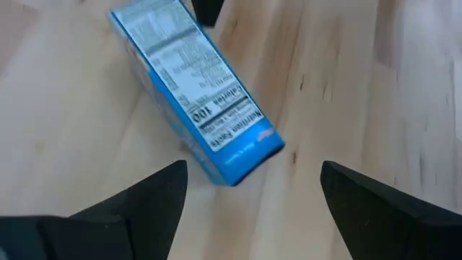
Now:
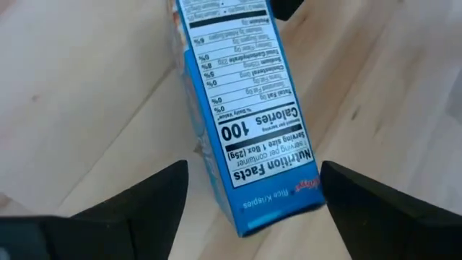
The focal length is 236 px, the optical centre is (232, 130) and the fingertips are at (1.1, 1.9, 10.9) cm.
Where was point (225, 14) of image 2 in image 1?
[168, 39]
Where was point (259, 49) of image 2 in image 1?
[200, 54]
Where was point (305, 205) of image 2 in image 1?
[270, 150]
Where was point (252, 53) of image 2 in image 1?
[195, 58]
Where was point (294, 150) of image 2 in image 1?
[247, 114]
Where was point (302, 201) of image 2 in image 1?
[266, 148]
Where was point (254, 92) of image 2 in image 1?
[206, 84]
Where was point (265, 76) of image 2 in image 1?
[210, 71]
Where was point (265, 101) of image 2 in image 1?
[216, 88]
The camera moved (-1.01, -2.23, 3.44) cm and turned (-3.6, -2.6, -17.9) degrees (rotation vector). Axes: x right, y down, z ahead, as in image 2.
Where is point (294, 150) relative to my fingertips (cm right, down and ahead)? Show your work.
Same point in image 1: (247, 114)
Lens distortion: small
Without the rotation = (247, 114) rotated by (3.6, 2.6, 17.9) degrees = (264, 106)
Disparity in y = 106 - 150 = -44 px
Pixels from centre = 106 - 130 = -24 px
Depth = (focal length * move down - pixels from centre * move ahead) / disparity = (236 * (-2.23) - (-24) * 3.44) / (-44) = (-526.28 - (-82.56)) / (-44) = -443.72 / (-44) = 10.1 cm
Right of the camera = (x - centre x) * depth / focal length = (294 - 232) * 10.1 / 236 = 2.7 cm
Down from the camera = (y - centre y) * depth / focal length = (150 - 130) * 10.1 / 236 = 0.9 cm
Offset = (right, down, depth) - fingertips = (2.7, 0.9, 10.1) - (1.1, 1.9, 10.9) = (1.6, -1.0, -0.8) cm
Between the fingers? maybe
